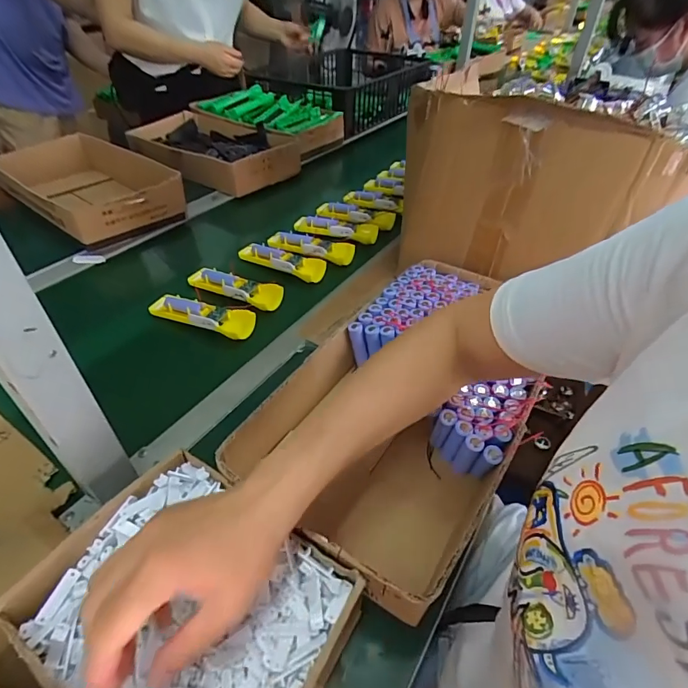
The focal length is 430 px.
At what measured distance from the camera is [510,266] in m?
0.586

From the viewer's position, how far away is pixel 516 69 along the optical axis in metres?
1.680

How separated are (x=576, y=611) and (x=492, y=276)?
0.467 metres

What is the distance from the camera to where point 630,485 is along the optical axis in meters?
0.200

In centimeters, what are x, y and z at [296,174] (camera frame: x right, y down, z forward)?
(-11.2, -39.5, 100.2)

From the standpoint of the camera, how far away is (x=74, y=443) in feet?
1.164

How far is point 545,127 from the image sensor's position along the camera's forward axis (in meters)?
0.501

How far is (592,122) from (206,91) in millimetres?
983

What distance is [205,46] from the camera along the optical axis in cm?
96.6

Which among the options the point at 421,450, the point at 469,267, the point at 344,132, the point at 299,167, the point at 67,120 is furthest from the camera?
the point at 67,120

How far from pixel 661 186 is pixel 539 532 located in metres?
0.444

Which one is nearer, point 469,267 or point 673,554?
point 673,554

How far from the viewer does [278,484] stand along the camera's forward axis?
0.296m

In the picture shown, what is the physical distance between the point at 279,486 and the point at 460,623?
0.935 ft

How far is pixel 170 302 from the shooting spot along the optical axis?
2.077 feet

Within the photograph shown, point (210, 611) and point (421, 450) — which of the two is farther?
point (421, 450)

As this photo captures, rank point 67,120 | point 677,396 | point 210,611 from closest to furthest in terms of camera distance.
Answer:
1. point 677,396
2. point 210,611
3. point 67,120

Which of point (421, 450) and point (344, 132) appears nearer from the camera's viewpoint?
point (421, 450)

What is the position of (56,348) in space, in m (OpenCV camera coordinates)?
(-0.206, 0.003, 0.310)

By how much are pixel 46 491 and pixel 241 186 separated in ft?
2.271

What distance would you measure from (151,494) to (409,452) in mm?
263

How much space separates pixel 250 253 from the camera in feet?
2.452

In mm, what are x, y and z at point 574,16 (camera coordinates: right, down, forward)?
(1138, -1618, 2128)
